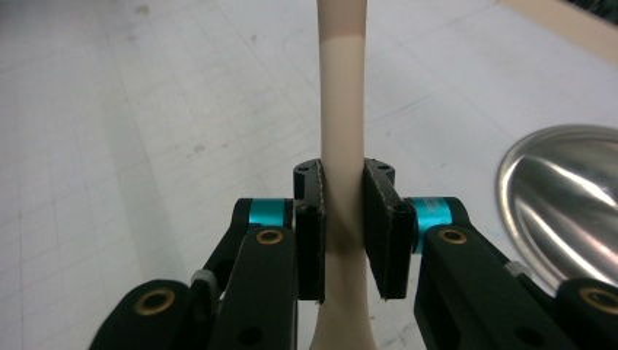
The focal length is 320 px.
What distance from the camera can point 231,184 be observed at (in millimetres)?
231

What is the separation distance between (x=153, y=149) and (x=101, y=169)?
0.042 metres

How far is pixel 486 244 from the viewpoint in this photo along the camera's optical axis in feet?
0.212

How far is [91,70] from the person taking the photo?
0.316m

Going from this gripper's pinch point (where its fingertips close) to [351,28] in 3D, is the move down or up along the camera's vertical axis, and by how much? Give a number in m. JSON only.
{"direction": "up", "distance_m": 0.047}

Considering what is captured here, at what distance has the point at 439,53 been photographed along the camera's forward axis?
0.294 metres

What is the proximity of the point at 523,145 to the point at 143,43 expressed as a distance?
0.369 metres

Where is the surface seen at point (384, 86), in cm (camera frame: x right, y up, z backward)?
(6.5, 7.6, -27.5)

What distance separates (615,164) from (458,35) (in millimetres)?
171

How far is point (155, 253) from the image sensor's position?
0.206m

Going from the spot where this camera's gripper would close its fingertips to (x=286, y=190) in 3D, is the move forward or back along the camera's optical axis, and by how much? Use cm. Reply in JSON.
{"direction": "forward", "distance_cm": 11.2}

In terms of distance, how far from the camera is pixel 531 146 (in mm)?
228

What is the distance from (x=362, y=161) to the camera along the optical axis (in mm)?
102

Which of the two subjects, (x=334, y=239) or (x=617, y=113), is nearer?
(x=334, y=239)

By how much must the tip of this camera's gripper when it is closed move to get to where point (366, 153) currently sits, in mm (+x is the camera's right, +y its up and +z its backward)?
(34, 22, -125)

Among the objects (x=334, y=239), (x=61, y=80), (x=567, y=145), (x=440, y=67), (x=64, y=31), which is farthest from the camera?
(x=64, y=31)

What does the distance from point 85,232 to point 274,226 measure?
209mm

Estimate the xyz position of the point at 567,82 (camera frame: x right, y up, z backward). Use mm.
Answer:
(217, 77, -264)

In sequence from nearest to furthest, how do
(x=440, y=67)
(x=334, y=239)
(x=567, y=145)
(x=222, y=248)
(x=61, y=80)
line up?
(x=222, y=248) < (x=334, y=239) < (x=567, y=145) < (x=440, y=67) < (x=61, y=80)

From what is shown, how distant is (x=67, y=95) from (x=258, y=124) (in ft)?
0.635

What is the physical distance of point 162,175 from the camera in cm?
23.9

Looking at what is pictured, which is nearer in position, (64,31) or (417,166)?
(417,166)

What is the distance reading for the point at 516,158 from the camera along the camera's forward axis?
8.84 inches

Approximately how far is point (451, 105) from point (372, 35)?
0.113 metres

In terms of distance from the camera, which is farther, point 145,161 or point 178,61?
point 178,61

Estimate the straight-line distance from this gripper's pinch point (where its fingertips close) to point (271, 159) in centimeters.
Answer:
13.4

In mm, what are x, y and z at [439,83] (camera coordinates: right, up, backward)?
(113, 78, -273)
